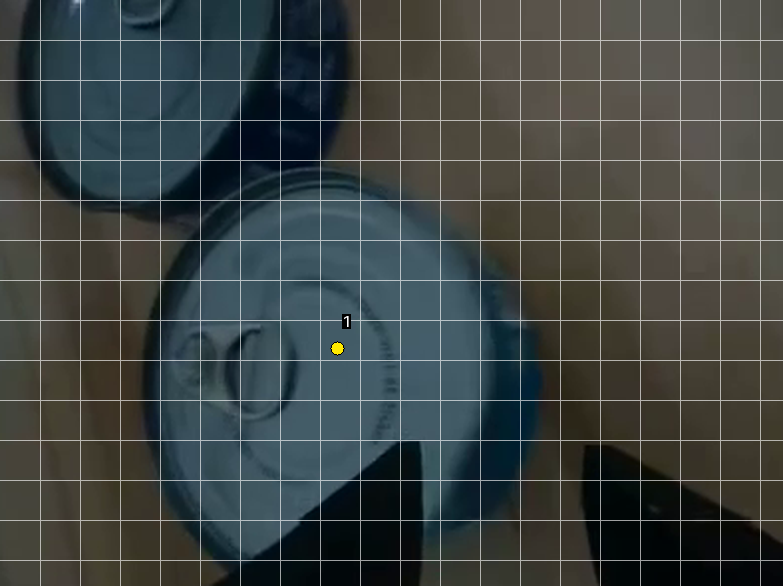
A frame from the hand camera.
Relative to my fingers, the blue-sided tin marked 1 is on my left.
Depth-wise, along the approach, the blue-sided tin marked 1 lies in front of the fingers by 1.5 cm.
